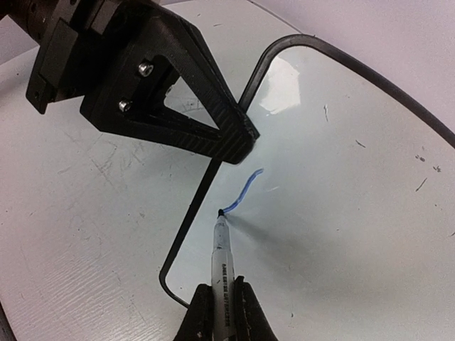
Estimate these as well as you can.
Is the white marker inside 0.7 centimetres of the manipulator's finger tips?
no
